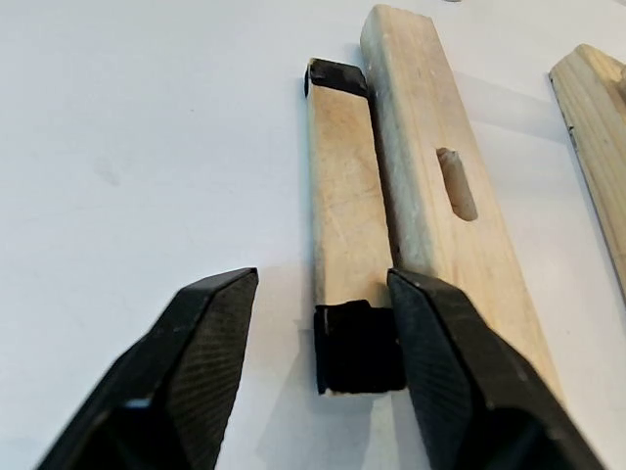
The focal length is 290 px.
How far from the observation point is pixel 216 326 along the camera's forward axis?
0.230 feet

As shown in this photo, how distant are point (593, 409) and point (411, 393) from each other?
93 mm

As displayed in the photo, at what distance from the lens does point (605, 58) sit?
0.201 metres

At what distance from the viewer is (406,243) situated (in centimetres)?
10.8

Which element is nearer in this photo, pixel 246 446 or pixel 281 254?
pixel 246 446

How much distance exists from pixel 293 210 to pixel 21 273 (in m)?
0.087

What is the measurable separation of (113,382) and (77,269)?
0.173 feet

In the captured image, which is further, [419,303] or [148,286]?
[148,286]

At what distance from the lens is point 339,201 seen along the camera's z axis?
10.8 cm

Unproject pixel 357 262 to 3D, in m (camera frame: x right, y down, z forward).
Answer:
(0.013, 0.003, 0.100)

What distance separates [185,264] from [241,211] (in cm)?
2.8

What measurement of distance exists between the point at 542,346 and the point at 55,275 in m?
0.153

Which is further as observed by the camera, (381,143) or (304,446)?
(381,143)

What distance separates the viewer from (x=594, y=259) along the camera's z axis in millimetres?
150

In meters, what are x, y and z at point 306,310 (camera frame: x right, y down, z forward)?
(-0.004, 0.020, 0.103)

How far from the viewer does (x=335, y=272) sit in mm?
97

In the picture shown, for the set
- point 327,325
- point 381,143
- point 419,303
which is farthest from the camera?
point 381,143

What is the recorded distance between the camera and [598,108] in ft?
0.587

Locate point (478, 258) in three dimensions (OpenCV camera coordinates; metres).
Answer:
(0.055, 0.001, 0.101)

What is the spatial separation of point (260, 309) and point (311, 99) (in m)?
0.092

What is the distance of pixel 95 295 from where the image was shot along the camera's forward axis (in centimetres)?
8.9

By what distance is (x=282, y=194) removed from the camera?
12.0cm

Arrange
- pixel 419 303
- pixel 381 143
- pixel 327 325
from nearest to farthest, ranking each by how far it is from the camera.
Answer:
pixel 419 303, pixel 327 325, pixel 381 143
